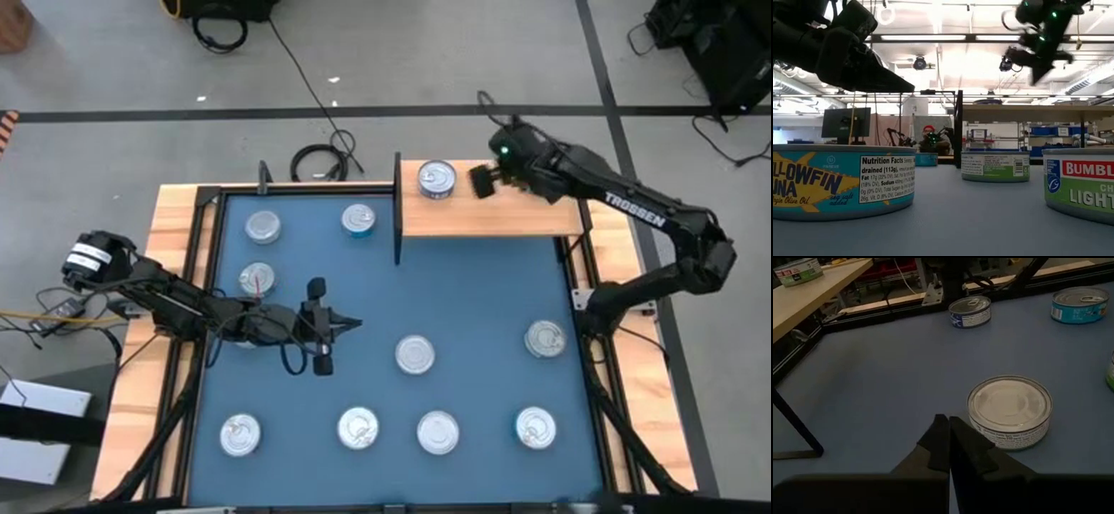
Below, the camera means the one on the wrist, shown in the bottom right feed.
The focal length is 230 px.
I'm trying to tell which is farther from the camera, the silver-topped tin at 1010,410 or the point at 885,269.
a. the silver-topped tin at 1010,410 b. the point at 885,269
b. the point at 885,269

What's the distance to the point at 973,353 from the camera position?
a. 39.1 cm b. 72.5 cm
a. 39.1 cm

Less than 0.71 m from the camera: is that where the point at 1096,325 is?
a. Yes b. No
a. Yes

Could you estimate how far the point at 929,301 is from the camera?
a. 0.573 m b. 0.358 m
a. 0.573 m

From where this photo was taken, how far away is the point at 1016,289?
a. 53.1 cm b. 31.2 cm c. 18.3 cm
a. 53.1 cm

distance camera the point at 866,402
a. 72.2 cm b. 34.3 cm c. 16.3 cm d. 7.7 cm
b. 34.3 cm

